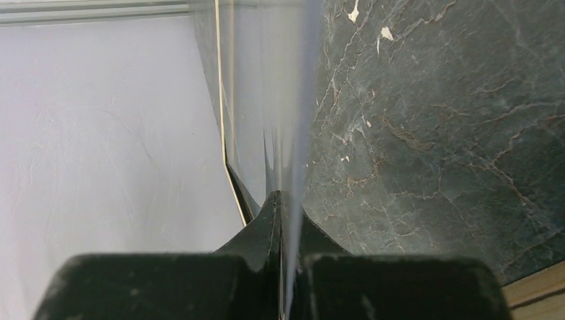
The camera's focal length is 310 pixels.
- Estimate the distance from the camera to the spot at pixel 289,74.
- Roughly 22.8 cm
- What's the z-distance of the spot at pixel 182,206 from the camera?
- Roughly 65.5 cm
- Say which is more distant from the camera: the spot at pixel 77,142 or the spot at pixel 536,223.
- The spot at pixel 77,142
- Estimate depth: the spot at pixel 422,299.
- Roughly 3.1 cm
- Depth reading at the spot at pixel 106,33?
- Roughly 65.7 cm
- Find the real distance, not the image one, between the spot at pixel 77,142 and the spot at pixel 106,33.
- Roughly 23.7 cm
